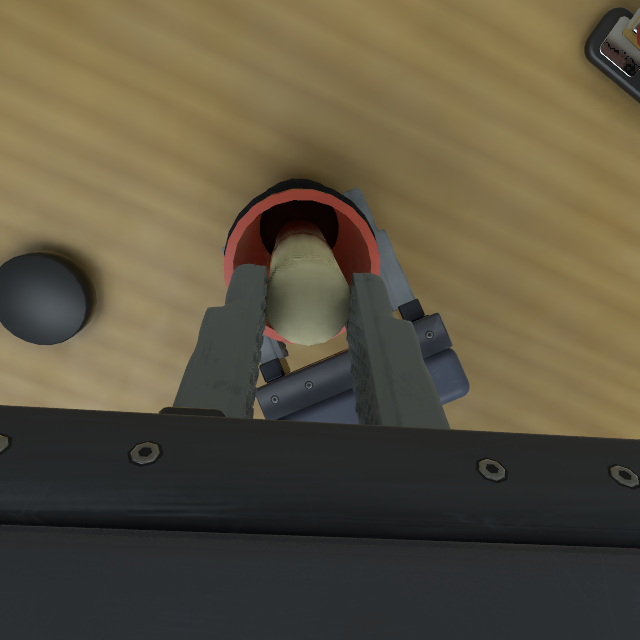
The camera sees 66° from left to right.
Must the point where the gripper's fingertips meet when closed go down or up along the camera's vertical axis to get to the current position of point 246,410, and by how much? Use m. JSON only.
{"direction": "down", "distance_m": 0.028}

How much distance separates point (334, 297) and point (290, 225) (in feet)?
0.361

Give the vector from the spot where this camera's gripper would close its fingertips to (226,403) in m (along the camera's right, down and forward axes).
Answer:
(-0.015, 0.025, -0.066)

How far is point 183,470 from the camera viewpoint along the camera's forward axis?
0.067m

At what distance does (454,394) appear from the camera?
0.859ft

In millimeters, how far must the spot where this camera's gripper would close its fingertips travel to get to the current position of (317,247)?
25

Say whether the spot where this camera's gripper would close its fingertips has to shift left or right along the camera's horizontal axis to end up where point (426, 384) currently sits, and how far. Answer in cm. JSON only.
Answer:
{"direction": "right", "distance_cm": 2.8}

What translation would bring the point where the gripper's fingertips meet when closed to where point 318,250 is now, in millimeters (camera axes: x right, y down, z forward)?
(4, -16, 10)

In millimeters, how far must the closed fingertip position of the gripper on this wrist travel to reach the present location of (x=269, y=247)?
216

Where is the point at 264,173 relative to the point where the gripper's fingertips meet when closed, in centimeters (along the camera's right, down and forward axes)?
(-3.7, -10.0, 19.8)

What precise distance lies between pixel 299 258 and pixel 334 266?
12 mm

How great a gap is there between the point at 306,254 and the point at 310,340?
0.028 meters

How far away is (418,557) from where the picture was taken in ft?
0.192

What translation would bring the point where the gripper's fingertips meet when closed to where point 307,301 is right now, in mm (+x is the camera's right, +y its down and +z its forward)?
(0, 2, -11)

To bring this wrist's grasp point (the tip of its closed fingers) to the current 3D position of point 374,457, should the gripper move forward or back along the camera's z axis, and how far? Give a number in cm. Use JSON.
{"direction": "back", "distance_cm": 9.1}

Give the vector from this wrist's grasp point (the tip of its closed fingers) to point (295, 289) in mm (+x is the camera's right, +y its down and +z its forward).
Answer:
(-3, -1, -12)

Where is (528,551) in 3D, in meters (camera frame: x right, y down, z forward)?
(0.026, 0.029, 0.061)

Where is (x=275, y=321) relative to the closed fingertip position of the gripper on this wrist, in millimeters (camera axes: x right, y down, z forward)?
(-10, 9, -9)

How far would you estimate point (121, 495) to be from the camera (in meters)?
0.063

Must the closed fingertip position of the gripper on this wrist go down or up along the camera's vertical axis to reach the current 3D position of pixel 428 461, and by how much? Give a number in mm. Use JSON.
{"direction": "down", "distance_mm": 29}
